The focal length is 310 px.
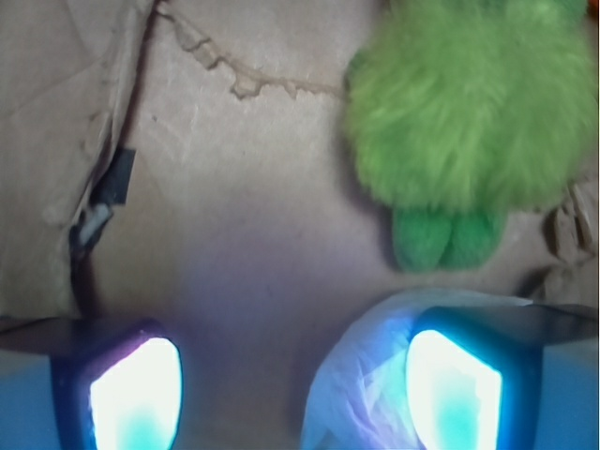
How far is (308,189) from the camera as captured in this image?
0.08 meters

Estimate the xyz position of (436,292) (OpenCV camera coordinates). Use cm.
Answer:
(3.8, 1.6, 7.7)

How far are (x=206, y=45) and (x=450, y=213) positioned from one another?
0.214ft

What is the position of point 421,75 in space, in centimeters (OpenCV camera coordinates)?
(2.4, -2.7, 5.2)

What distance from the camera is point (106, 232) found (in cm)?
7.4

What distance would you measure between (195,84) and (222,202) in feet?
0.09

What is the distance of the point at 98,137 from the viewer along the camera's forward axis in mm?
70

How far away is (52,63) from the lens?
0.07m

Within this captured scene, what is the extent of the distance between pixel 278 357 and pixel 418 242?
45 millimetres

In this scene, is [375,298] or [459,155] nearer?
[459,155]

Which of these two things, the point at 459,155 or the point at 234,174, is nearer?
the point at 459,155

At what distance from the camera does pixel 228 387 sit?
80 mm

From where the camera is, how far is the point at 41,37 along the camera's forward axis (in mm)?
67

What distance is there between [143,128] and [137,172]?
0.034 ft

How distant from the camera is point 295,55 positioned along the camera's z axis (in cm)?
7.1

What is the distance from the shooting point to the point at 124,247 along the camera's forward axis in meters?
0.07

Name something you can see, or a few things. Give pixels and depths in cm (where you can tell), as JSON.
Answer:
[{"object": "white paper", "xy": [361, 395]}, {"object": "fuzzy green toy", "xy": [469, 112], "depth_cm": 5.0}]
